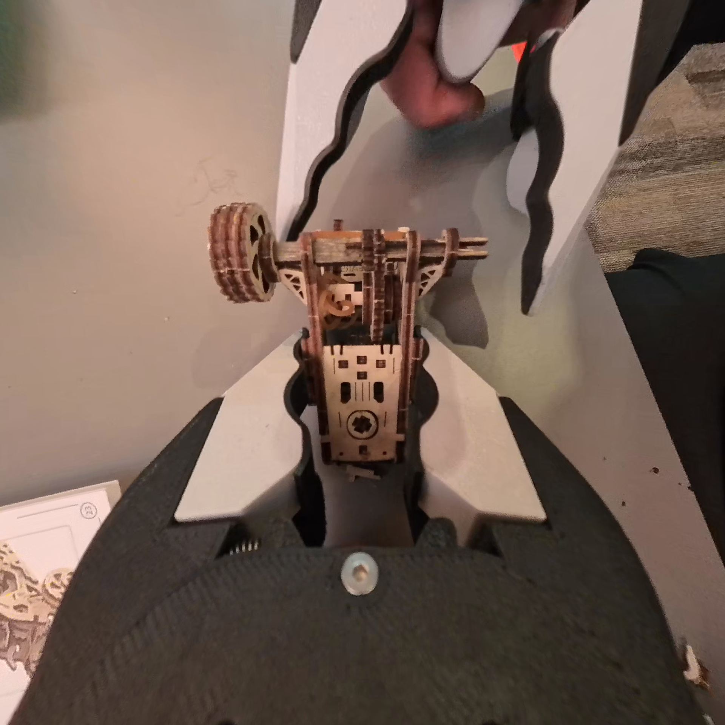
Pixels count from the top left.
Operator: Using depth, how far is pixel [137, 175] from pixel [398, 333]?
[A] 12.0 inches
[B] 18.2 inches
[C] 5.2 inches
[D] 7.9 inches
Robot: D
Operator: between pixel [19, 369] and pixel [48, 213] which is further from camera
[A] pixel [48, 213]
[B] pixel [19, 369]
Robot: A
Operator: Camera distance of pixel [475, 59]?
[A] 2.4 inches
[B] 4.8 inches
Robot: B
Operator: Which sits closer to the camera, pixel [205, 252] or pixel [398, 333], in this frame?
[A] pixel [398, 333]
[B] pixel [205, 252]
Robot: A
Operator: For my depth test, please say which of pixel [137, 175] and pixel [651, 180] is the farther object.
[A] pixel [651, 180]
[B] pixel [137, 175]
Robot: A
Operator: How much is the distance from pixel [19, 369] to pixel [651, 180]?
[A] 61.5 inches
[B] 128.8 inches
[C] 89.0 inches
Robot: A
Operator: How far apart, point to point, are pixel [475, 59] and pixel [48, 213]?
[A] 9.6 inches
[B] 5.0 inches
[C] 18.3 inches
Robot: A
